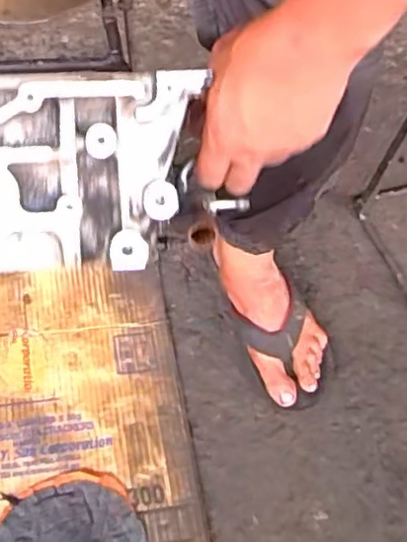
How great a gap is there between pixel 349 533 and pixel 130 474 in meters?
0.243

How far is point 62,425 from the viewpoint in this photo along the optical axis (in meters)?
0.746

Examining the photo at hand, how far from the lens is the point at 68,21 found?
41.98 inches

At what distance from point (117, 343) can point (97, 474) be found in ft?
0.514

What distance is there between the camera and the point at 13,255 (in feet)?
1.256

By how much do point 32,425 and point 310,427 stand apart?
0.326m

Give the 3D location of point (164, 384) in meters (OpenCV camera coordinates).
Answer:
(-0.051, 0.134, 0.794)

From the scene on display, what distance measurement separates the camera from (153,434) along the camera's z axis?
0.764m

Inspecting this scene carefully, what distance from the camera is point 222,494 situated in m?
0.762

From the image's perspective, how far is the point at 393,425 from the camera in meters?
0.827

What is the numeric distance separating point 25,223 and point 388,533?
58.8 centimetres

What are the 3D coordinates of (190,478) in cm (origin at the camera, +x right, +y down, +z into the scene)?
(-2.0, 22.9, 75.3)

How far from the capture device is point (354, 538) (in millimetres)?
758

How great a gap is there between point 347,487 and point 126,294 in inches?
13.20

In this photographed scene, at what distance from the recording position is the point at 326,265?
917mm

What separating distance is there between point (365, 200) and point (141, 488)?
50.5 cm

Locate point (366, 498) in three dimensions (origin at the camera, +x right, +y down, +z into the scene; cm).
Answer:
(17.5, 24.8, 78.0)

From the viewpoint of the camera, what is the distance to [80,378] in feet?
2.550
